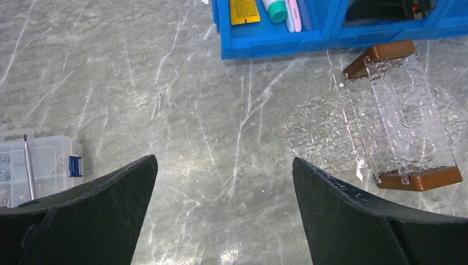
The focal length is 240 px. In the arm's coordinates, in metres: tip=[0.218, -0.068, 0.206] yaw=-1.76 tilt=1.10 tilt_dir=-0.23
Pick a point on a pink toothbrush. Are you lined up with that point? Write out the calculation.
Pink toothbrush: pixel (295, 14)
Going straight down, the gripper lands at: (218, 174)
Error right in the image ~ 0.116 m
Error up in the image ~ 0.249 m
Image right, in the arm's axes = (cos(yaw), sin(yaw)) = (cos(-1.76), sin(-1.76)) = (-0.188, -0.982)
Image up, in the arm's axes = (-sin(yaw), cos(yaw)) = (0.982, -0.188)
Move = error right * image right + error up * image up = 0.116 * (-0.188, -0.982) + 0.249 * (0.982, -0.188) = (0.223, -0.161) m
Goal = tip + move = (0.218, -0.068) + (0.223, -0.161) = (0.441, -0.229) m
Length of the move = sqrt(0.223**2 + (-0.161)**2) = 0.275 m
Lined up (within 0.02 m)? 0.275 >= 0.02, so no
